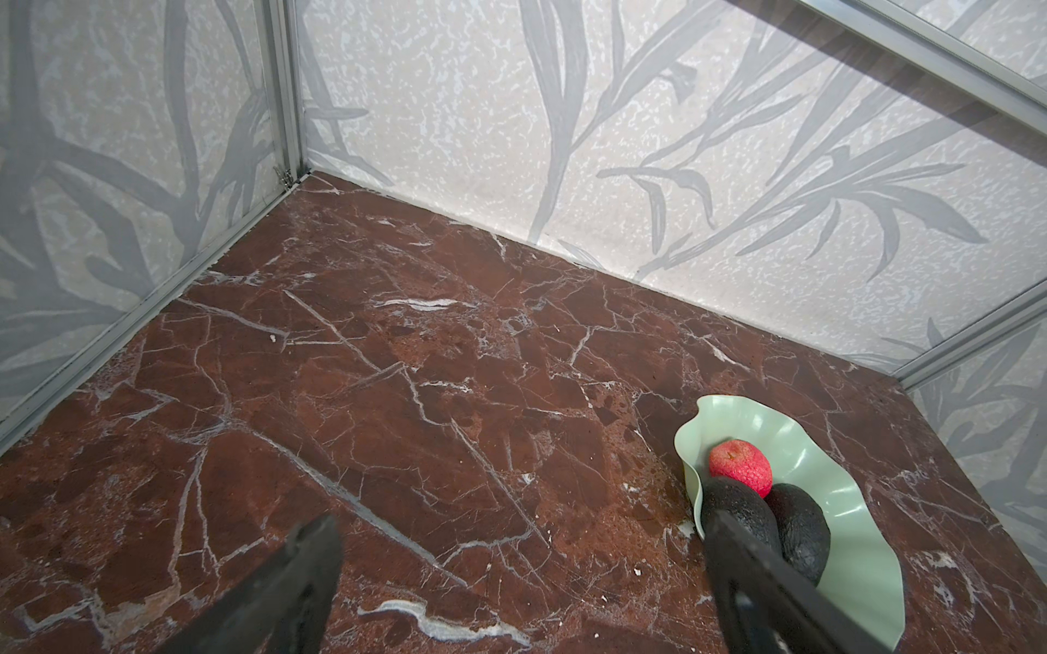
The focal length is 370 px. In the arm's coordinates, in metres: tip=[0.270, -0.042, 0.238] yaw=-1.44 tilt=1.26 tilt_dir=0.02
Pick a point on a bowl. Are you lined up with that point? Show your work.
Bowl: pixel (859, 584)
Going straight down, the gripper lands at: (409, 646)
Gap right in the picture ≈ 0.406 m
Gap up in the picture ≈ 0.047 m
Picture right, in the arm's axes = (cos(yaw), sin(yaw)) = (cos(-1.44), sin(-1.44)) = (0.130, -0.991)
Picture up, in the arm's axes = (-sin(yaw), cos(yaw)) = (0.991, 0.130)
Move = gap right × picture right + gap up × picture up = 0.406 × (0.130, -0.991) + 0.047 × (0.991, 0.130) = (0.099, -0.396) m
New position = tip + move = (0.270, -0.042) + (0.099, -0.396) = (0.369, -0.438) m
Length of the move = √(0.099² + (-0.396)²) = 0.408 m
Lined up (within 0.02 m)? 0.408 ≥ 0.02, so no
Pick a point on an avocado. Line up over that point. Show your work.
Avocado: pixel (794, 507)
Going straight down, the gripper lands at: (409, 646)
Gap right in the picture ≈ 0.348 m
Gap up in the picture ≈ 0.101 m
Picture right, in the arm's axes = (cos(yaw), sin(yaw)) = (cos(-1.44), sin(-1.44)) = (0.130, -0.991)
Picture up, in the arm's axes = (-sin(yaw), cos(yaw)) = (0.991, 0.130)
Move = gap right × picture right + gap up × picture up = 0.348 × (0.130, -0.991) + 0.101 × (0.991, 0.130) = (0.145, -0.332) m
New position = tip + move = (0.270, -0.042) + (0.145, -0.332) = (0.415, -0.374) m
Length of the move = √(0.145² + (-0.332)²) = 0.362 m
Already lined up (within 0.02 m)? 0.362 ≥ 0.02, so no
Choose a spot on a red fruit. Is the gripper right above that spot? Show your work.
Red fruit: pixel (739, 461)
Going straight down, the gripper lands at: (409, 646)
Gap right in the picture ≈ 0.304 m
Gap up in the picture ≈ 0.141 m
Picture right, in the arm's axes = (cos(yaw), sin(yaw)) = (cos(-1.44), sin(-1.44)) = (0.130, -0.991)
Picture up, in the arm's axes = (-sin(yaw), cos(yaw)) = (0.991, 0.130)
Move = gap right × picture right + gap up × picture up = 0.304 × (0.130, -0.991) + 0.141 × (0.991, 0.130) = (0.179, -0.283) m
New position = tip + move = (0.270, -0.042) + (0.179, -0.283) = (0.449, -0.325) m
Length of the move = √(0.179² + (-0.283)²) = 0.335 m
Lined up (within 0.02 m)? 0.335 ≥ 0.02, so no
